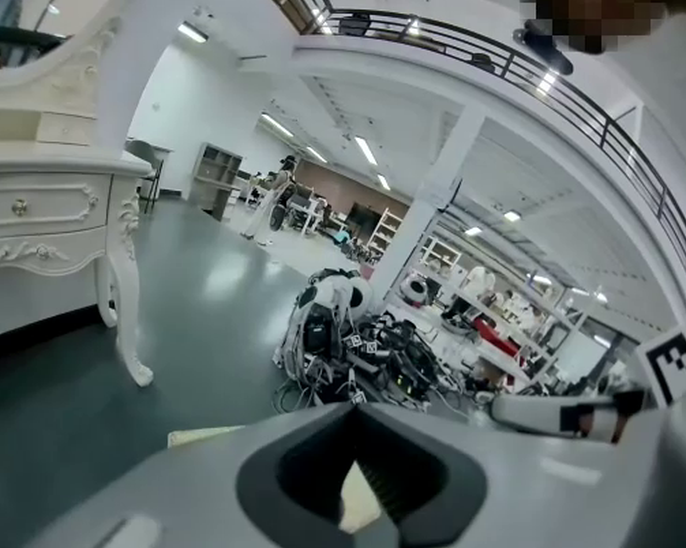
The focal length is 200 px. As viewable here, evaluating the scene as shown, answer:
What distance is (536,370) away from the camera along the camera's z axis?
1.94 metres

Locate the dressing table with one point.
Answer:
(23, 217)

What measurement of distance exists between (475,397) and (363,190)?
232.89 inches

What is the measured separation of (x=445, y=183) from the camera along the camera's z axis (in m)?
1.70

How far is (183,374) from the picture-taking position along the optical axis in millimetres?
676

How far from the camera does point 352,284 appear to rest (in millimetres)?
1635

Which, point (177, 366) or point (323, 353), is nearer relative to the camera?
point (177, 366)

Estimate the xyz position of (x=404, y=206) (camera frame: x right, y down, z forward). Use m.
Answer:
(1.822, -2.060, 5.969)

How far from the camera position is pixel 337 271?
1559 millimetres

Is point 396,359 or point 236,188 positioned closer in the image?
point 396,359

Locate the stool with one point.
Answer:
[359,494]

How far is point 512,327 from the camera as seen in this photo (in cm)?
179.5

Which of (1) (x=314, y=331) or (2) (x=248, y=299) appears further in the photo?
(2) (x=248, y=299)

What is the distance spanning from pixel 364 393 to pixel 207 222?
2884 millimetres

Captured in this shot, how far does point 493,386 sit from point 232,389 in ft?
7.36

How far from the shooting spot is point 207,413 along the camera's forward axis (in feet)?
1.92

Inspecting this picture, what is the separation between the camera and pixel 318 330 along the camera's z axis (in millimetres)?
1056

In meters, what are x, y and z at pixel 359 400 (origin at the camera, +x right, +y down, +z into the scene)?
(0.079, 0.618, 0.887)

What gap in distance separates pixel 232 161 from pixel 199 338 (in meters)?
3.77
